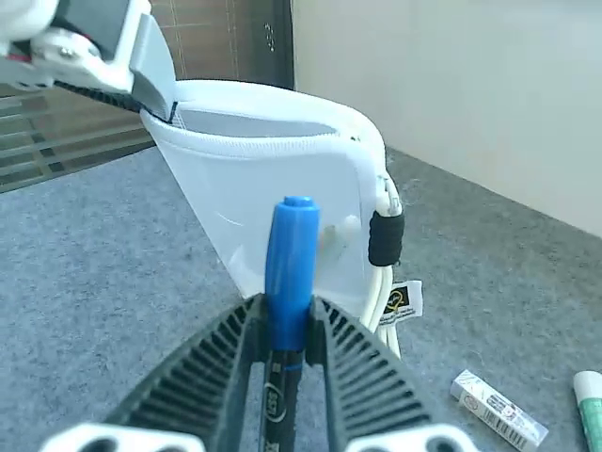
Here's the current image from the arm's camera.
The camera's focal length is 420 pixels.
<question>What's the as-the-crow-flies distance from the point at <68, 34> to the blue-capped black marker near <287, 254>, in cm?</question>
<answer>10.4 cm</answer>
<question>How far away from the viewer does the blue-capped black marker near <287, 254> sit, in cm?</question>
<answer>11.9 cm</answer>
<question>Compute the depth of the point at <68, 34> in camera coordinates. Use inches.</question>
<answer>5.5 in</answer>
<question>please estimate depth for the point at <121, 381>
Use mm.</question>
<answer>305 mm</answer>
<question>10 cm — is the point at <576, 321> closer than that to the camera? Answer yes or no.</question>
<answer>no</answer>
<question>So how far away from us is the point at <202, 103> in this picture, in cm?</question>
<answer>22.7 cm</answer>
